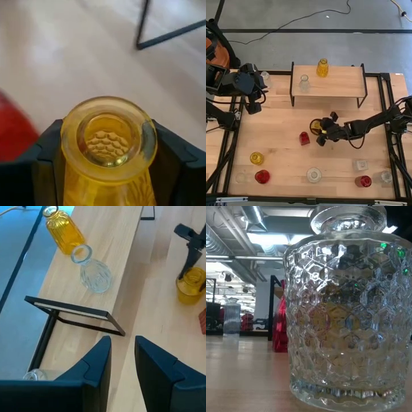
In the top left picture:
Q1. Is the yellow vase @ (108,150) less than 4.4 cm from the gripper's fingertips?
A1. yep

